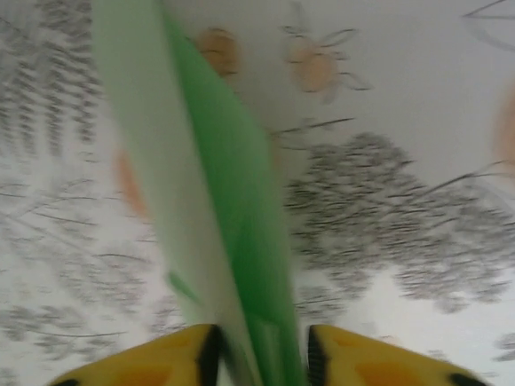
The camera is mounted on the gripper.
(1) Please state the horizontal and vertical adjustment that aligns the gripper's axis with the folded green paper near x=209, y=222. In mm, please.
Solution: left: 19, up: 13
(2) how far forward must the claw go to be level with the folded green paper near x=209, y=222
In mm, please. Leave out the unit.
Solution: 44
